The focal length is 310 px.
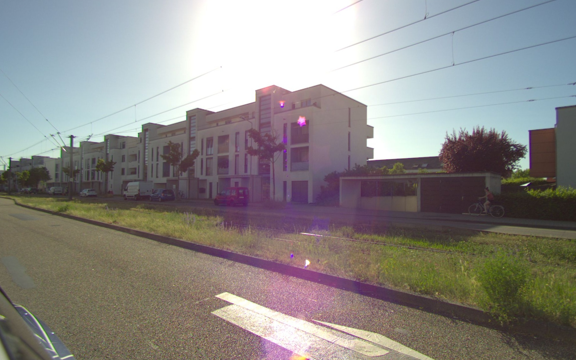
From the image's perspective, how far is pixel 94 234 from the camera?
8.79 metres

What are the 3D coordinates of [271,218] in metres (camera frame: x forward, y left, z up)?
(15.12, 0.81, -1.84)

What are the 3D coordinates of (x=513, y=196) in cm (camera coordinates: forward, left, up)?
(1736, -1270, -92)

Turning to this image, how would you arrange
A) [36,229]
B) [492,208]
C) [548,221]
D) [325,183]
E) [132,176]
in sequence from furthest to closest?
[132,176]
[325,183]
[492,208]
[548,221]
[36,229]

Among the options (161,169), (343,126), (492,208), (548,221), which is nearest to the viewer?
(548,221)

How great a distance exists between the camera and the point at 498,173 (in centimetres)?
1967

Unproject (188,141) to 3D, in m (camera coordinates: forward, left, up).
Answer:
(46.77, 15.31, 5.78)

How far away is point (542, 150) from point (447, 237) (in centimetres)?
1682

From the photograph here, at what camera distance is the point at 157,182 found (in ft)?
172

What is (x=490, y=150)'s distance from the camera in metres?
23.6

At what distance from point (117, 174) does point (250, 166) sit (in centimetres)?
4354

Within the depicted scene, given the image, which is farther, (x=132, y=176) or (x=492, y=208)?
(x=132, y=176)

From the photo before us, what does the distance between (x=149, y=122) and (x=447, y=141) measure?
4871cm

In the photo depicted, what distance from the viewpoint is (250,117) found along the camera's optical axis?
39.4 m

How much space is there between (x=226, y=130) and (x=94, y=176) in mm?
50154

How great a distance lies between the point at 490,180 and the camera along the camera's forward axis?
18253 mm

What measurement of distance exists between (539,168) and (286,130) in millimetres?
21676

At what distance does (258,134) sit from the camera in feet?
80.5

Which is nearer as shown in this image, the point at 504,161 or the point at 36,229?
the point at 36,229

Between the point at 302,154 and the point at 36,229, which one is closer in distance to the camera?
the point at 36,229

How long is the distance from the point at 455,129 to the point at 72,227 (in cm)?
2864

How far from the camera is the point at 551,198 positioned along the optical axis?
1627 cm

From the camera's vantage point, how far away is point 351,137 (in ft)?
122
